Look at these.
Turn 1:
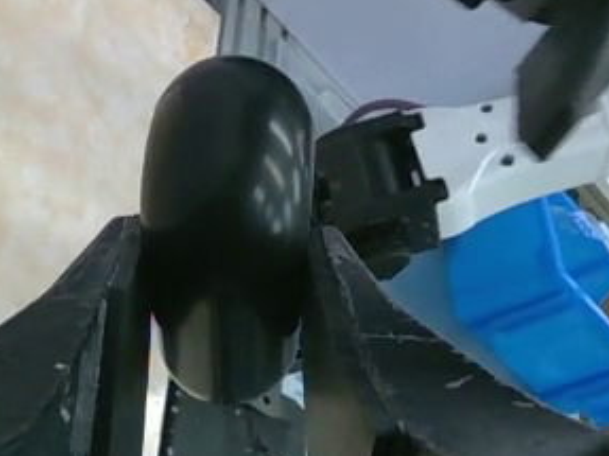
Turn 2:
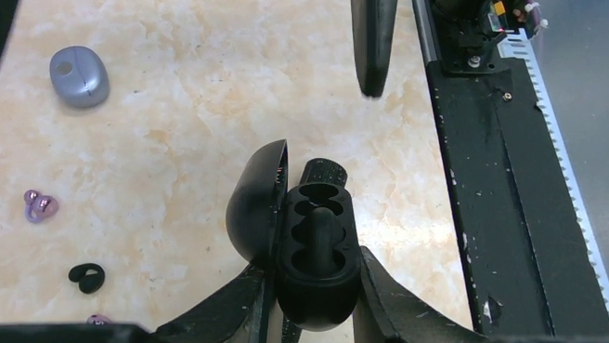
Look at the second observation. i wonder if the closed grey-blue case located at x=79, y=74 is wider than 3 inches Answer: no
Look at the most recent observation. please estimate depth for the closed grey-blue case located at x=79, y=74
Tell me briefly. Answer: Close to 14.5 inches.
